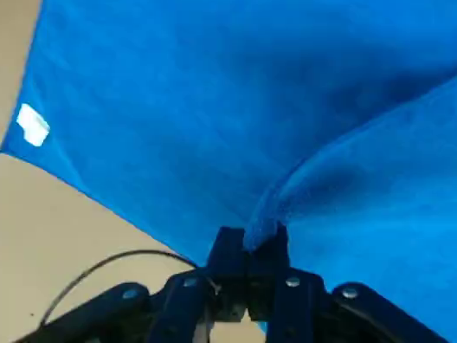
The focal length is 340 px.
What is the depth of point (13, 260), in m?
0.387
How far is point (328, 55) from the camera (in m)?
0.225
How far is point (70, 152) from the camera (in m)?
0.303
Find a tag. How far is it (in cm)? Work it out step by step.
Position in the image: (31, 125)
Opposite edges: (18, 113), (44, 139)
Size in the image = sqrt((44 - 18)^2 + (139 - 113)^2) = 37 px
Physical size ≈ 3.1 cm
Depth = focal length * physical size / size in the image = 340 * 3.1 / 37 = 28.5 cm
